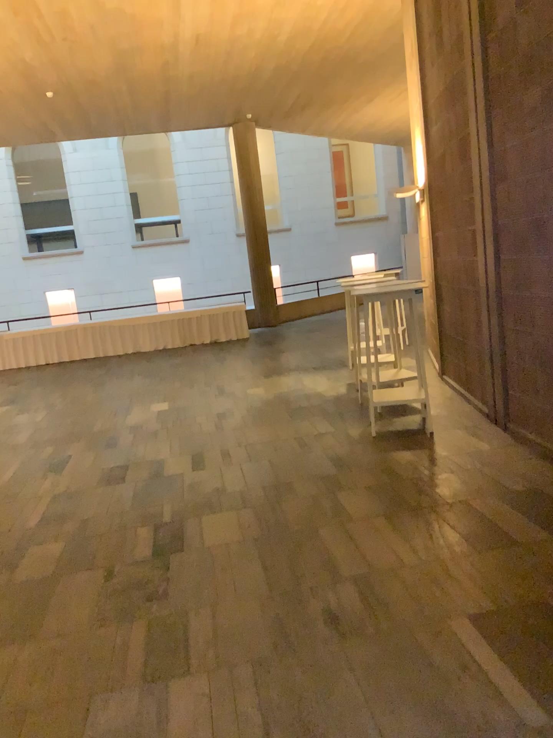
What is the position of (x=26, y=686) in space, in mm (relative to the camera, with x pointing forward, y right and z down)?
(2342, -953, 1242)

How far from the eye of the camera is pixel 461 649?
88.8 inches

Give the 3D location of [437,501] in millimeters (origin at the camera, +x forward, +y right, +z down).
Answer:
(3590, 953, 824)

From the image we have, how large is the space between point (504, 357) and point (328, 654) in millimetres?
3045

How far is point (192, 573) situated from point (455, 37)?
427 centimetres

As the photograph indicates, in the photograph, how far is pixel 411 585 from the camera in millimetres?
2725

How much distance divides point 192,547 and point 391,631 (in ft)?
4.32

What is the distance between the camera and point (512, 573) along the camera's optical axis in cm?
271

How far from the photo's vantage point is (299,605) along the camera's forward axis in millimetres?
2674

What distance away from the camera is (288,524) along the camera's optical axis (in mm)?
3520

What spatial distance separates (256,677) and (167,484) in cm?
233

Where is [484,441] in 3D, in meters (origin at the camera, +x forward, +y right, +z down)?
(4.56, 1.55, 0.60)

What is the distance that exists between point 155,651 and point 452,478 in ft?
7.23

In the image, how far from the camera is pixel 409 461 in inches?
170

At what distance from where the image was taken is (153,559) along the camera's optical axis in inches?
129

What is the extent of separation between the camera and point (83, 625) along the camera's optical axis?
272 centimetres

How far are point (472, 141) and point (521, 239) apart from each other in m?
1.04

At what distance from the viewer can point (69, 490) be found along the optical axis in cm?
457
